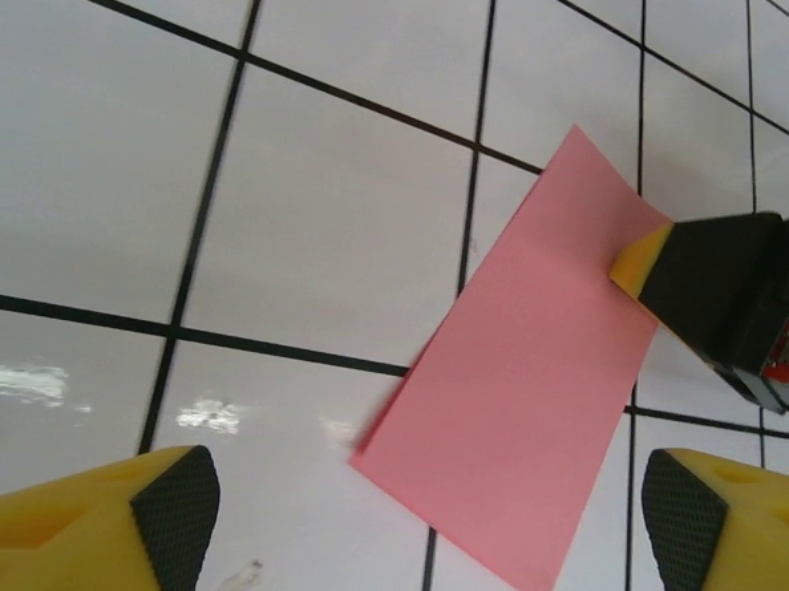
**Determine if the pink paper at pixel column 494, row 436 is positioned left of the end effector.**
No.

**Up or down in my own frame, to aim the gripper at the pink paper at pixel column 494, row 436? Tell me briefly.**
The gripper should go down.

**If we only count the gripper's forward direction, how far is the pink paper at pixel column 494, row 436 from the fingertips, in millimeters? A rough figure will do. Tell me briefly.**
90 millimeters more.

